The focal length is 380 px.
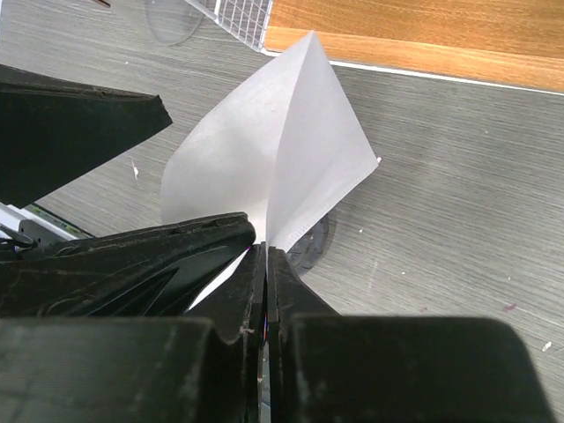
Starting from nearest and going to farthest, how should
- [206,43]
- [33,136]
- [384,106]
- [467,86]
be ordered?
[33,136], [467,86], [384,106], [206,43]

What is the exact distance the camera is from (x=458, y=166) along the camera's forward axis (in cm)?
30.0

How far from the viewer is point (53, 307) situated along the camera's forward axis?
77mm

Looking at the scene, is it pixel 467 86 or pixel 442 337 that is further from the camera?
pixel 467 86

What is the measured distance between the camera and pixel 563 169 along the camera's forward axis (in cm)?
27.2

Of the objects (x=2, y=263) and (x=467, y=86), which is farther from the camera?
(x=467, y=86)

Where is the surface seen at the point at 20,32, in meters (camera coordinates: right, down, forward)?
(-0.367, -0.252, 0.522)

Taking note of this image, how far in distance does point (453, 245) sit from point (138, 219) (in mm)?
337

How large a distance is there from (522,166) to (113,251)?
0.955 feet

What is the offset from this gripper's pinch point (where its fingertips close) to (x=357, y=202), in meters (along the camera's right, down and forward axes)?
(0.072, -0.025, 0.186)

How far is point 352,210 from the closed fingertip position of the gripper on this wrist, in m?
0.201

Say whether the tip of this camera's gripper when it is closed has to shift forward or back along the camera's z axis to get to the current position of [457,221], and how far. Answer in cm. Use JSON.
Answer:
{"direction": "forward", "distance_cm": 15.3}

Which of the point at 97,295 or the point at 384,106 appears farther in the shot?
the point at 384,106

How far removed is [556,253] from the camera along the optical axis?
0.906 feet

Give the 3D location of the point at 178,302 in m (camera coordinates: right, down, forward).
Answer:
(-0.036, 0.031, 0.130)

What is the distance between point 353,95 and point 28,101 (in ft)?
0.854

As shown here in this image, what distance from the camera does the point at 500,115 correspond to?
0.286m

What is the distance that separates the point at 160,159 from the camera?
427 mm

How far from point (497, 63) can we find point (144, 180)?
14.26 inches

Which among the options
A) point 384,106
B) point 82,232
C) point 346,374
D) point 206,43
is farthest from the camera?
point 82,232

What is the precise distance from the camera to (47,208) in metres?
0.519

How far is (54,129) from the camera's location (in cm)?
13.9

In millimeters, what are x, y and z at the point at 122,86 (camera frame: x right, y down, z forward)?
(-189, -148, 445)

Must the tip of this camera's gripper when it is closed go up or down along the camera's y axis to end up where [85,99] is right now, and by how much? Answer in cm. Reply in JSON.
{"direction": "up", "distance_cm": 5.9}

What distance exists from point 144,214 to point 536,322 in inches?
15.40

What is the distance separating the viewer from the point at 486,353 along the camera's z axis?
32mm

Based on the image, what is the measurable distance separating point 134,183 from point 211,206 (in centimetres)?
34.2
